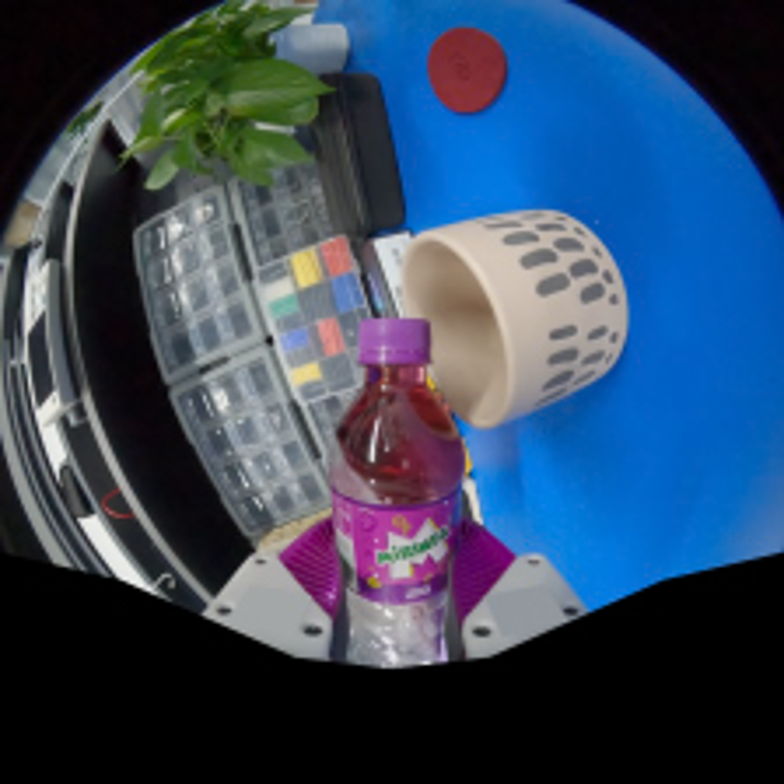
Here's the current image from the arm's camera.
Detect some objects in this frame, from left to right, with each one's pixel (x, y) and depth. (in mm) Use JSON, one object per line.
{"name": "clear plastic organizer box", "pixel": [201, 309], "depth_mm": 369}
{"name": "clear plastic organizer box", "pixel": [239, 418], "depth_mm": 412}
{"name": "clear plastic organizer box", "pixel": [274, 222], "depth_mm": 379}
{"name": "clear plastic organizer box", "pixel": [313, 302], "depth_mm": 365}
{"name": "black plastic case", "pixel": [355, 152], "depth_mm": 237}

